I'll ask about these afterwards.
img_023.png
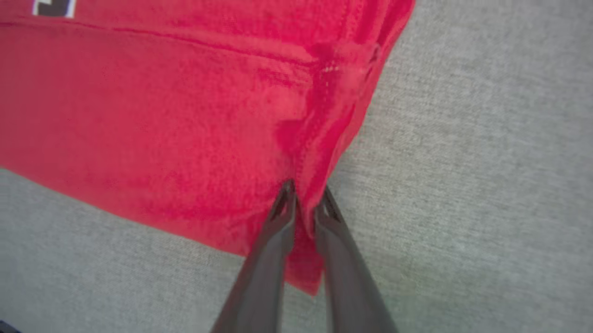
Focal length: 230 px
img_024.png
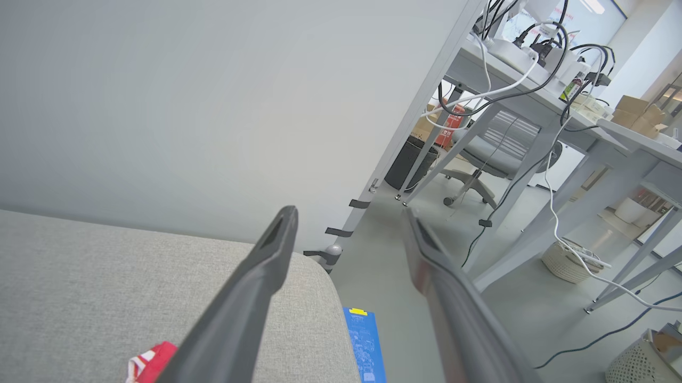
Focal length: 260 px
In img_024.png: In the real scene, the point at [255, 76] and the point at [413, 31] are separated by 26.0 cm, point to point.
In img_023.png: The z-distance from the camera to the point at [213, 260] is 10.7 cm.
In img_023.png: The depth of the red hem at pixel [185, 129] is 10.0 cm.
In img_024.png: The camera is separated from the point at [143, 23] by 34.7 cm.
